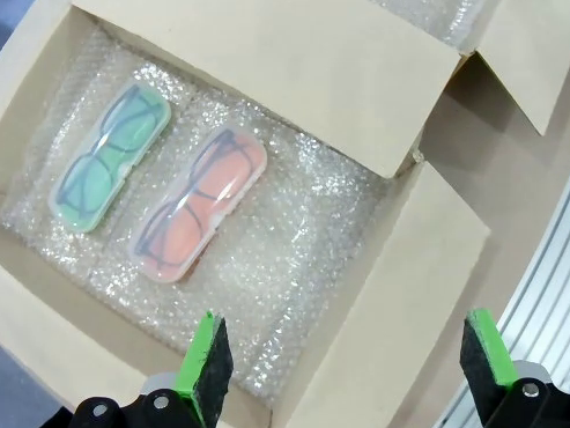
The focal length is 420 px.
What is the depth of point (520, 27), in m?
0.342
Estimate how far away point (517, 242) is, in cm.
41.3
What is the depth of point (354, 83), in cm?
36.4
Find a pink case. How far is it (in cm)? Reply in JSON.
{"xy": [202, 207], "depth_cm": 39.4}
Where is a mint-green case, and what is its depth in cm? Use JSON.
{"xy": [110, 159], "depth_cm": 39.3}
